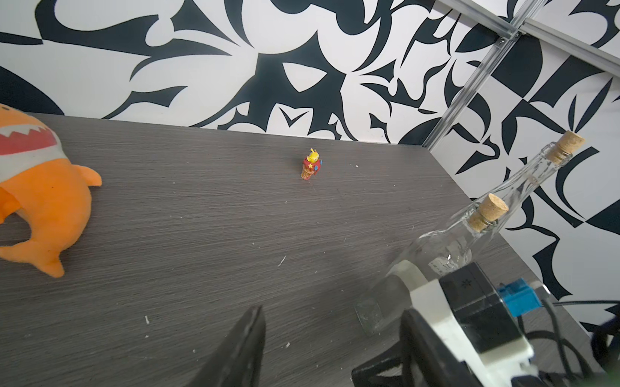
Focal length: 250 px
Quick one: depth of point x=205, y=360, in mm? 320mm
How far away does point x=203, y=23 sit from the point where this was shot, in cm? 46.0cm
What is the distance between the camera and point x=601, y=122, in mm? 553mm
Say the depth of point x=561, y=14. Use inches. 23.4in
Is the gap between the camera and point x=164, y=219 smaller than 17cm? No
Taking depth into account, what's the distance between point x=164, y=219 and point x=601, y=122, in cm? 96.5cm
